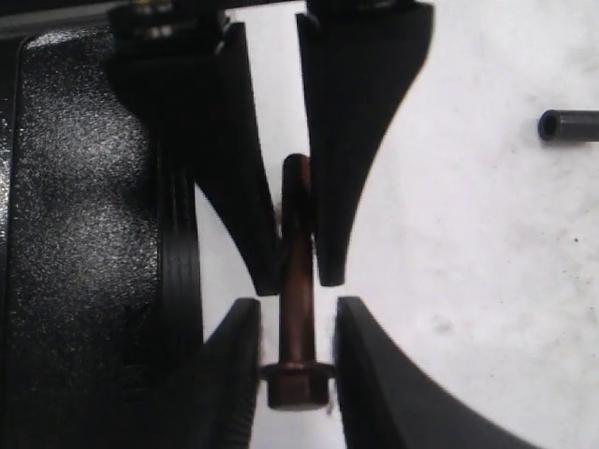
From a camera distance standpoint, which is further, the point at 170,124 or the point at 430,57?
the point at 430,57

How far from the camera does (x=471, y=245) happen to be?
0.247 meters

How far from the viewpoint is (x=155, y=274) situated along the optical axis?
0.212m

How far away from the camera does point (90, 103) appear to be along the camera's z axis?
8.66 inches

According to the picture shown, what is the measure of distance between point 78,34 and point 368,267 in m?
0.183

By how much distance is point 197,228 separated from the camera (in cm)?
22.2

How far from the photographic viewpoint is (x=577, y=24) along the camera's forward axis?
11.12 inches

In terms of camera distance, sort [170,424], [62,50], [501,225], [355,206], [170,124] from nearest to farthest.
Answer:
[170,424], [170,124], [355,206], [62,50], [501,225]

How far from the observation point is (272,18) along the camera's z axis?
0.247m

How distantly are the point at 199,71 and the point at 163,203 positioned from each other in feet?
0.489

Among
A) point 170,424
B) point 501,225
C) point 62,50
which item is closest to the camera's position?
point 170,424

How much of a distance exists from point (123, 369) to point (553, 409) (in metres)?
0.216

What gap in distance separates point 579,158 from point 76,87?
0.274 meters

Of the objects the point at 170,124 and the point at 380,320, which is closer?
the point at 170,124

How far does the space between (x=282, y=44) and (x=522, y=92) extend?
14.2 cm

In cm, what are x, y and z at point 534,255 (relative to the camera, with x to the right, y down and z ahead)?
(12.8, 2.8, 25.3)

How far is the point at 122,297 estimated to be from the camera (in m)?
0.207

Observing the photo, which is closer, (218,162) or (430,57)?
(218,162)

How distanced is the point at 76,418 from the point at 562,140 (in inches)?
11.00

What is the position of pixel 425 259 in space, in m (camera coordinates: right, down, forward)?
(0.065, 0.029, 0.241)

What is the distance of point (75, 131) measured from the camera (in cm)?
21.7

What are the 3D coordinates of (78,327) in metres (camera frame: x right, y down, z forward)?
(-0.098, 0.054, 0.203)

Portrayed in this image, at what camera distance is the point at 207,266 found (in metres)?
0.220
